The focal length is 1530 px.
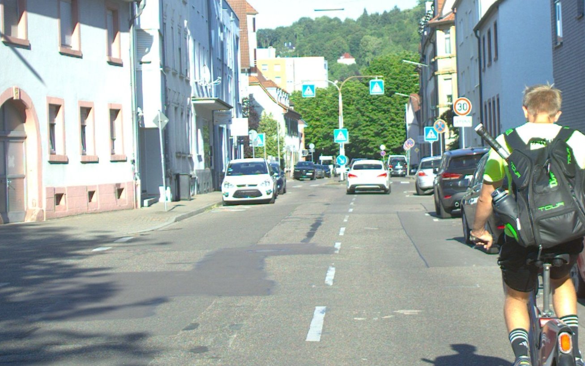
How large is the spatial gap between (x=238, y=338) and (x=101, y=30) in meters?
32.6

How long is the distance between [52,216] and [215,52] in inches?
1229

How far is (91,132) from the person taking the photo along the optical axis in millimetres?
43537

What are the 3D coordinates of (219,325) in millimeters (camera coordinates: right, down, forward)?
(-660, 1293, 14011)

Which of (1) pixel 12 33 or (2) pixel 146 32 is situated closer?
(1) pixel 12 33

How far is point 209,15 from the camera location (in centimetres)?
6824

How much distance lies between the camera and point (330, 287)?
59.9ft

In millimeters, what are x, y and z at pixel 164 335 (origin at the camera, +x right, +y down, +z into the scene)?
(-1110, 1313, 13264)

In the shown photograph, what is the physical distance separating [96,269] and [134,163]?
2465 cm

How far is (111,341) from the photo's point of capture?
13049 mm

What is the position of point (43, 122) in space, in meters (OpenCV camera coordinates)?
(-6.60, -1.57, 40.43)

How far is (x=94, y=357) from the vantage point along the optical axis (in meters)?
12.1

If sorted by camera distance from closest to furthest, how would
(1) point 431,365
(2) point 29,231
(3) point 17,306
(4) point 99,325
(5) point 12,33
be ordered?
(1) point 431,365, (4) point 99,325, (3) point 17,306, (2) point 29,231, (5) point 12,33

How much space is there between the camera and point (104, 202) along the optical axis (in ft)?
145

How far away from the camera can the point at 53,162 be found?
40535 millimetres

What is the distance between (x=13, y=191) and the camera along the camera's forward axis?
37.8 metres

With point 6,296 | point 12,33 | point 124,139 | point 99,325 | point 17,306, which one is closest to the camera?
point 99,325

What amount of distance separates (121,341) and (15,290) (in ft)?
21.3

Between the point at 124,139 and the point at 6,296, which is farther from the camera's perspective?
the point at 124,139

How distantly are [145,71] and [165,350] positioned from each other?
120 feet

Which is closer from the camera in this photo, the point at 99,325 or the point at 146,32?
the point at 99,325

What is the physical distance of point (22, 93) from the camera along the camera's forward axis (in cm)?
3856

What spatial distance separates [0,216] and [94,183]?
6.86m
